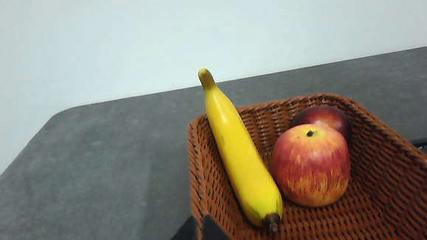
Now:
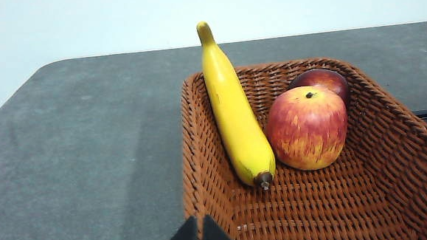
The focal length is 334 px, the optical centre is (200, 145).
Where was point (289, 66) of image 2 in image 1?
[290, 103]
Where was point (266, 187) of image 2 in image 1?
[275, 229]
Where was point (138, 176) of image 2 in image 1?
[149, 221]
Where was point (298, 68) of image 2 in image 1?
[298, 104]
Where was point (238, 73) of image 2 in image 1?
[241, 113]
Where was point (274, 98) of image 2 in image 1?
[278, 135]
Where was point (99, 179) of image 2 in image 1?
[112, 226]
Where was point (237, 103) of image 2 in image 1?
[241, 143]
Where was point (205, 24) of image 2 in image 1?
[206, 71]
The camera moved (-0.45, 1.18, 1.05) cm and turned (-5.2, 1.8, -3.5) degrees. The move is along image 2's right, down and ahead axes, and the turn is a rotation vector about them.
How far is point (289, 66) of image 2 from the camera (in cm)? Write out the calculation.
Same point in image 1: (290, 103)
Lens distortion: small
Corrected for the turn = (290, 103) rotated by (5.2, -1.8, 3.5) degrees = (283, 78)
Shift in y = 78 - 66 = 12 px
Pixels from centre = 78 - 145 = -67 px
Depth = (focal length × move down - pixels from centre × move ahead) / shift = (334 × 1.18 - (-67) × 1.05) / 12 = (394.12 - (-70.35)) / 12 = 464.47 / 12 = 38.7 cm
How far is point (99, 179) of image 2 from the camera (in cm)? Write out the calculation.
Same point in image 1: (112, 226)
Lens distortion: small
Corrected for the turn = (112, 226) rotated by (5.2, -1.8, 3.5) degrees = (98, 189)
Shift in y = 189 - 179 = 10 px
Pixels from centre = 189 - 145 = 44 px
Depth = (focal length × move down - pixels from centre × move ahead) / shift = (334 × 1.18 - 44 × 1.05) / 10 = (394.12 - 46.2) / 10 = 347.92 / 10 = 34.8 cm
